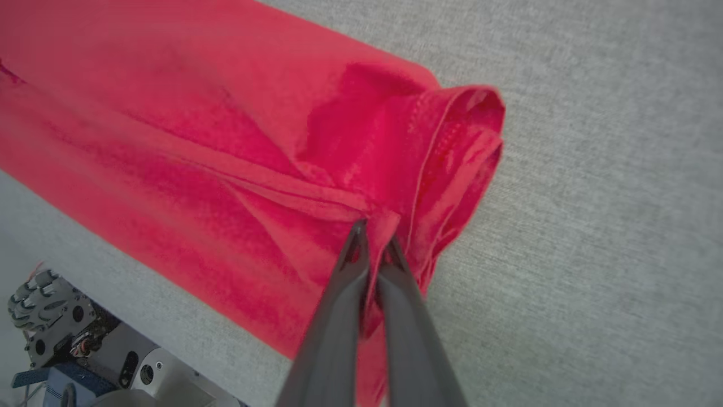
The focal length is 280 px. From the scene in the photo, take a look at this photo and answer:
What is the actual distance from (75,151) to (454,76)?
212mm

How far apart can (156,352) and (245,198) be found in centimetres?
41.4

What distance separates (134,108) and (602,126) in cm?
21.8

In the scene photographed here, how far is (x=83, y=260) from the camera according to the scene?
17.0cm

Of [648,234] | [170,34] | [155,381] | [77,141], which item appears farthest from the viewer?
[155,381]

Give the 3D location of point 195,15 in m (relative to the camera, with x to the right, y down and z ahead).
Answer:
(-0.081, -0.094, 0.134)

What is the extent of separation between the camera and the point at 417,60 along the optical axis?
0.115 m

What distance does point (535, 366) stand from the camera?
0.347 ft

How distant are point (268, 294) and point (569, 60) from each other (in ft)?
0.530

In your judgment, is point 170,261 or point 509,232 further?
point 170,261

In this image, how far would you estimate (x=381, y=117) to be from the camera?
11.4 cm

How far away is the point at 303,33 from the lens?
4.84 inches

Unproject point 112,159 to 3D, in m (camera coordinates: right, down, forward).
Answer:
(-0.138, -0.025, 0.150)

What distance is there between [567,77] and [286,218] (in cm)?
12.8

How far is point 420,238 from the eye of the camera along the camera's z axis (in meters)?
0.103

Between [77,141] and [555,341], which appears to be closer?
[555,341]

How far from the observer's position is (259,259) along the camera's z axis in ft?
0.430

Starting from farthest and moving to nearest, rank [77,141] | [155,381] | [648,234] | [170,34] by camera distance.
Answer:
1. [155,381]
2. [77,141]
3. [170,34]
4. [648,234]

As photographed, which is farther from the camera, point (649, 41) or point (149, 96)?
point (149, 96)

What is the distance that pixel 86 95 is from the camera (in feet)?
0.500

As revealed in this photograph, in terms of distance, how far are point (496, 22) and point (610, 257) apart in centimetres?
10.1

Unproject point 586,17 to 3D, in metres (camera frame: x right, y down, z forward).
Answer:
(0.089, -0.073, 0.103)

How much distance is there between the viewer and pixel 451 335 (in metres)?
0.113
